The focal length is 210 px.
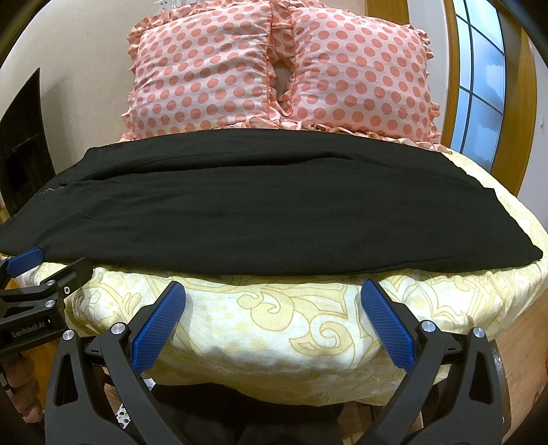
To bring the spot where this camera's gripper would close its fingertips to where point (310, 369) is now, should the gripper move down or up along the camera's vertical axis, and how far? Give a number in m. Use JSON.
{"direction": "down", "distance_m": 0.037}

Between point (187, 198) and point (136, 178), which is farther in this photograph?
point (136, 178)

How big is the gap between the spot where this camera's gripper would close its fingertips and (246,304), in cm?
2.8

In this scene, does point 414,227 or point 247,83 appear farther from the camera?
point 247,83

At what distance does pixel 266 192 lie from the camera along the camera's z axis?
18.9 centimetres

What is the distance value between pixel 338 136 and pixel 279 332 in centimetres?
30.2

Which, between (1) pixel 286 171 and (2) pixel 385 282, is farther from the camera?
(1) pixel 286 171

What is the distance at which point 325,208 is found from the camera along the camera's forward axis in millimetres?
164

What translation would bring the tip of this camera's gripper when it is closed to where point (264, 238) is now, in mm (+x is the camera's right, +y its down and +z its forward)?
(-7, -27, 10)

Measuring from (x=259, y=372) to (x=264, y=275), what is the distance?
0.185ft

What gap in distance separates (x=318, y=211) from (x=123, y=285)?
154 mm

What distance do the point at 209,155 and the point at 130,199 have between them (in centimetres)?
11.7

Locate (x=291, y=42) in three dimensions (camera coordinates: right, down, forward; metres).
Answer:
(0.048, -0.480, 0.409)

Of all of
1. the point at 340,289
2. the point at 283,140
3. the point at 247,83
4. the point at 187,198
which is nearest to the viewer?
the point at 340,289

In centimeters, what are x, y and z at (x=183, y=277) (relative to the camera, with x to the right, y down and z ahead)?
(-5.7, 3.5, 12.3)

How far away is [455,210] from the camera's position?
16.0 centimetres

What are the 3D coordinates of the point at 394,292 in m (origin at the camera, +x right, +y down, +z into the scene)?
(0.072, 0.041, 0.106)

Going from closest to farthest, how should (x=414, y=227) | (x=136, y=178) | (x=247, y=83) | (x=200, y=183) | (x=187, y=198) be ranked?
(x=414, y=227), (x=187, y=198), (x=200, y=183), (x=136, y=178), (x=247, y=83)

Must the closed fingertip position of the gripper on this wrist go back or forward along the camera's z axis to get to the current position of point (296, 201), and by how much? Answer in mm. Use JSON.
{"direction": "forward", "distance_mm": 46}

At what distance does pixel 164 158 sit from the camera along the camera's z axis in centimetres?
26.2

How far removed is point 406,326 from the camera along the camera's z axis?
0.065m

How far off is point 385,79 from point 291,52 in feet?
0.845

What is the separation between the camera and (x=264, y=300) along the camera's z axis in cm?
10.9

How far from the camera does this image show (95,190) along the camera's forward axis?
0.220 metres

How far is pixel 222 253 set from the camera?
0.418 feet

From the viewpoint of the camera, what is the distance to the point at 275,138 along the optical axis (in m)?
0.291

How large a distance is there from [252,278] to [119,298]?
0.091 m
